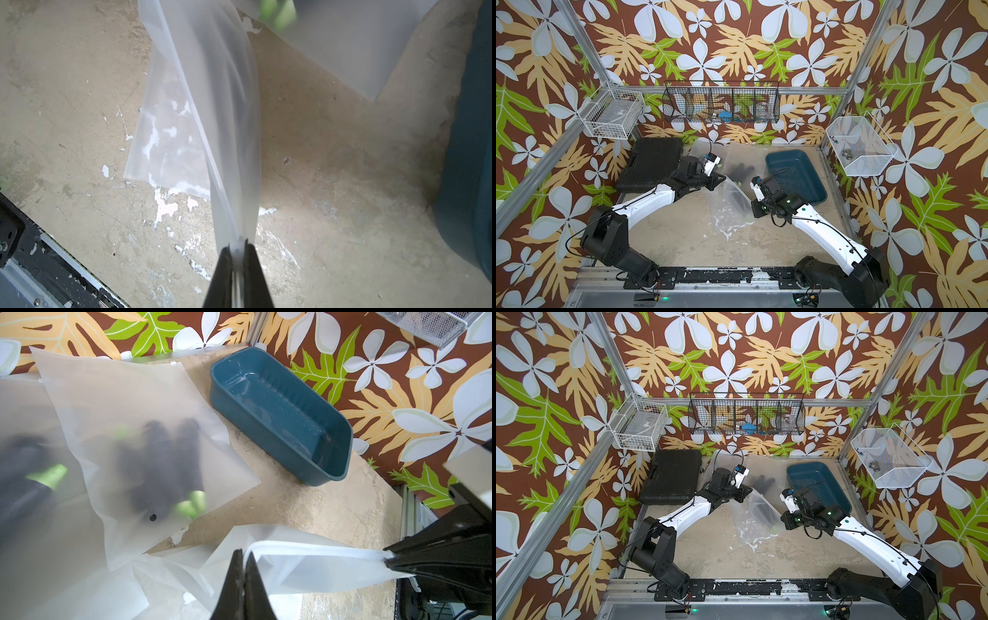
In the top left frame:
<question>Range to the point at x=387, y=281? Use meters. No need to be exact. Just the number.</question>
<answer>0.22</answer>
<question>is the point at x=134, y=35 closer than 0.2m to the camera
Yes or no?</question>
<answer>No.</answer>
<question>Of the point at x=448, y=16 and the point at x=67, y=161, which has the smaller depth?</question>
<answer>point at x=448, y=16</answer>
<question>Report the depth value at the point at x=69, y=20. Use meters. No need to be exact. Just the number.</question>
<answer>0.31</answer>
